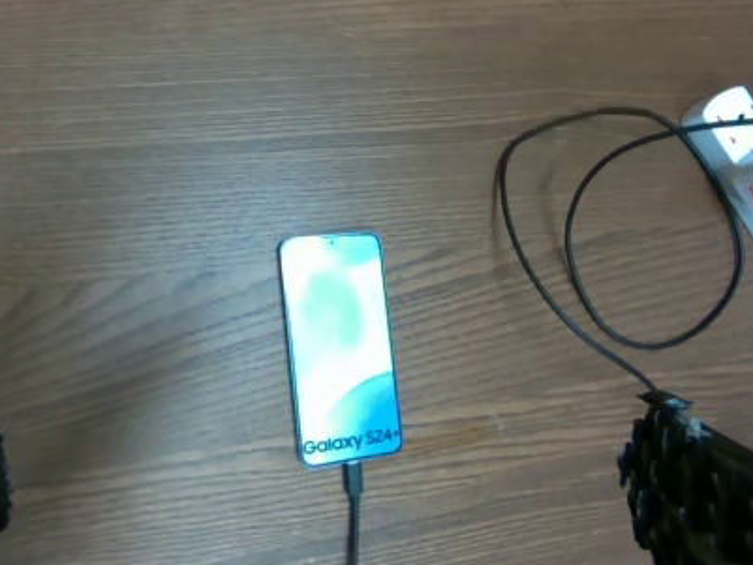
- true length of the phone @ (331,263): 0.158 metres.
